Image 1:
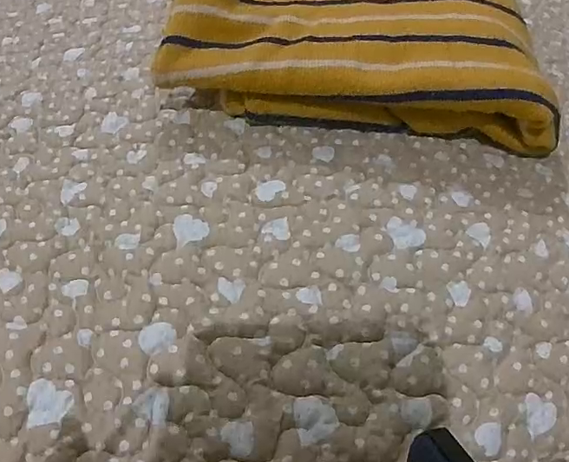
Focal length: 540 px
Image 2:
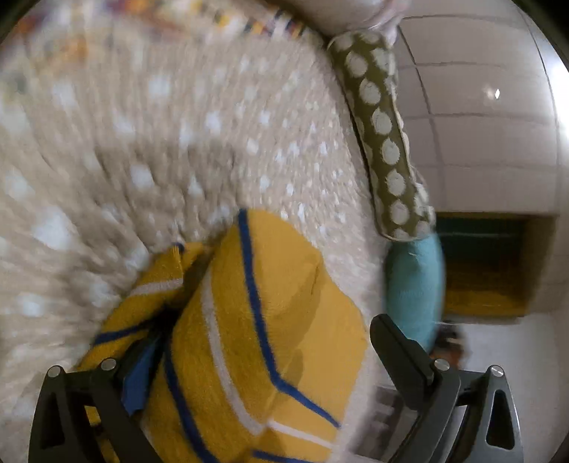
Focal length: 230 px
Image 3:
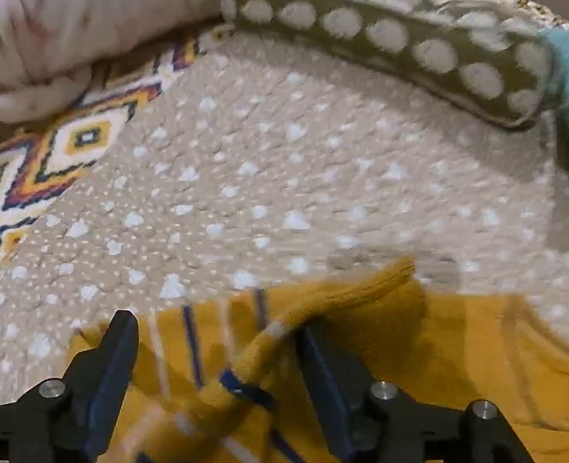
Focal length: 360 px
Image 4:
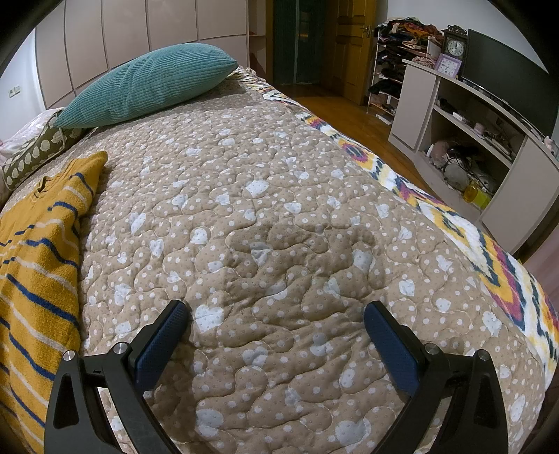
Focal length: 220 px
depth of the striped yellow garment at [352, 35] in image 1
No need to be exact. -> ~27 centimetres
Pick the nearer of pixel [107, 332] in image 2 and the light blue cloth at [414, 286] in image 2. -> pixel [107, 332] in image 2
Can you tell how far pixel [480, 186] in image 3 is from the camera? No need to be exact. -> ~28 centimetres
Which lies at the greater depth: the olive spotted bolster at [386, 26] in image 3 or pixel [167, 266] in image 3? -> the olive spotted bolster at [386, 26] in image 3
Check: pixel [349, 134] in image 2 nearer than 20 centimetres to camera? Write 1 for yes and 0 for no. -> 0
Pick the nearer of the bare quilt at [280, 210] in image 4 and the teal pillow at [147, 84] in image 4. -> the bare quilt
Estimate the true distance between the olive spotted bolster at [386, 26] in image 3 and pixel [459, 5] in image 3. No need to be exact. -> ~8 centimetres
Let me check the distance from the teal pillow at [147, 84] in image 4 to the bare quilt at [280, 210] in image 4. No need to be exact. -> ~38 centimetres
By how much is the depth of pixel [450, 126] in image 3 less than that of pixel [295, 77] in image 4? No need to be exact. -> 195 centimetres
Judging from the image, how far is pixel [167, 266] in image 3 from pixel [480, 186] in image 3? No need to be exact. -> ~26 centimetres
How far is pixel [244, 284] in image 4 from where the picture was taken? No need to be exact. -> ~11 centimetres
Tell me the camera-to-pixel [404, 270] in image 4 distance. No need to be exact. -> ~11 centimetres
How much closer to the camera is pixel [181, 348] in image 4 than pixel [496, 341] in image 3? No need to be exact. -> 10 centimetres
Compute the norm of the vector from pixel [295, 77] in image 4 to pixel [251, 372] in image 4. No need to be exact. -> ~314 centimetres
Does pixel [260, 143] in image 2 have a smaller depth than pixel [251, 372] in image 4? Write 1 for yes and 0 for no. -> 0
